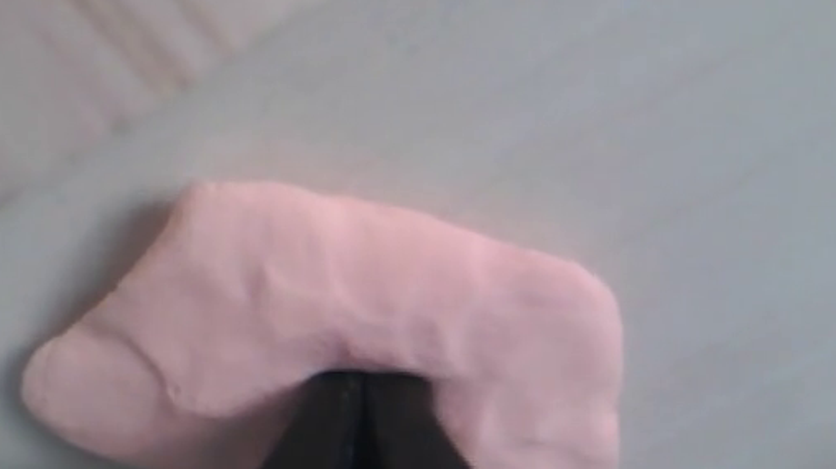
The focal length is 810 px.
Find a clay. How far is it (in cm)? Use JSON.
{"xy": [270, 285], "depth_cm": 9.6}
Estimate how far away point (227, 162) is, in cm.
9.8
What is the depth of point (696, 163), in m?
0.105
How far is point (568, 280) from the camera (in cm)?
10.3
